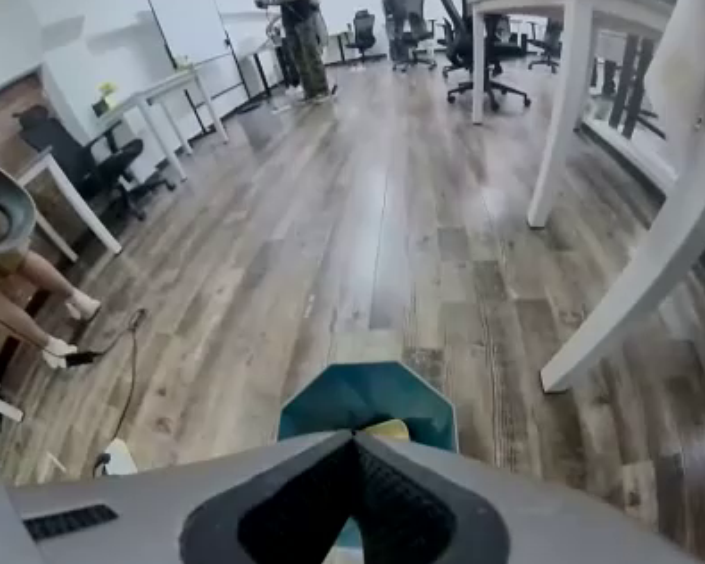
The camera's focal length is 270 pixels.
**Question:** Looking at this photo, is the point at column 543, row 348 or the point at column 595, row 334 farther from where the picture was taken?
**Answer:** Depth comparison of the point at column 543, row 348 and the point at column 595, row 334: the farther is the point at column 543, row 348.

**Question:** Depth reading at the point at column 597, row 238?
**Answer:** The depth of the point at column 597, row 238 is 76.5 centimetres.

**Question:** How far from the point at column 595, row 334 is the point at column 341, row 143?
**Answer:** Taking depth into account, the point at column 341, row 143 and the point at column 595, row 334 are 170.9 centimetres apart.

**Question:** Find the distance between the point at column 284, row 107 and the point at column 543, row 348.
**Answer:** The distance from the point at column 284, row 107 to the point at column 543, row 348 is 350.5 centimetres.

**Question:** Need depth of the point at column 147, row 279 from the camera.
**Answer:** In camera coordinates, the point at column 147, row 279 has a depth of 113.6 centimetres.

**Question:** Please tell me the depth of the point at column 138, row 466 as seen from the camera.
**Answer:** Along the camera's viewing axis, the point at column 138, row 466 is 56.2 centimetres out.

